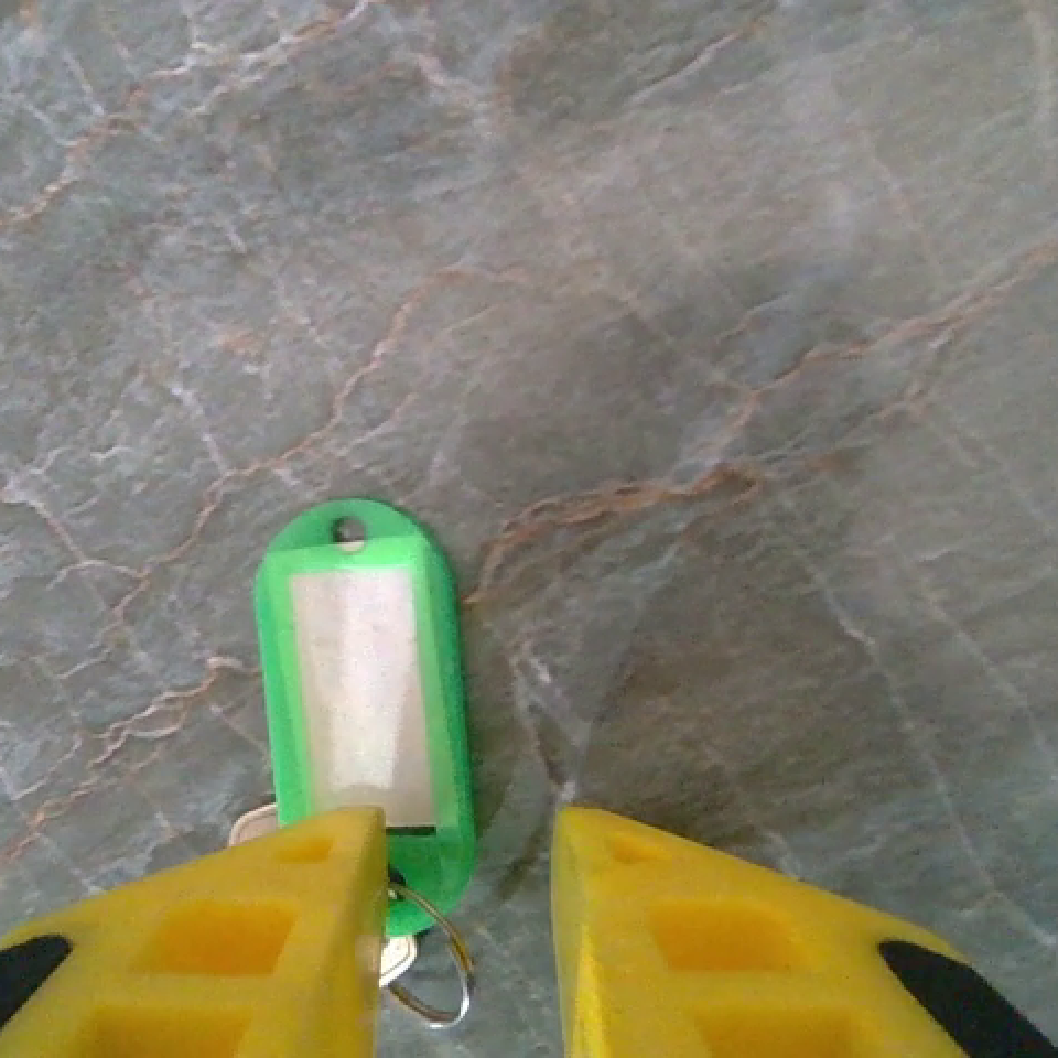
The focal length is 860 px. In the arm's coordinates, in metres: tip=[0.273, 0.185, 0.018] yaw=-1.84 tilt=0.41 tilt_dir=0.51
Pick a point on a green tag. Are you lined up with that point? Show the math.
Green tag: pixel (355, 596)
Going straight down, the gripper lands at: (473, 844)
Error right in the image ≈ -0.014 m
Error up in the image ≈ 0.027 m
Image right, in the arm's axes = (cos(yaw), sin(yaw)) = (cos(-1.84), sin(-1.84)) = (-0.266, -0.964)
Image up, in the arm's axes = (-sin(yaw), cos(yaw)) = (0.964, -0.266)
Move = error right × image right + error up × image up = -0.014 × (-0.266, -0.964) + 0.027 × (0.964, -0.266) = (0.030, 0.006) m
New position = tip + move = (0.273, 0.185) + (0.030, 0.006) = (0.303, 0.191) m
Length of the move = √(0.030² + 0.006²) = 0.031 m
Lined up (within 0.02 m)? 0.031 ≥ 0.02, so no
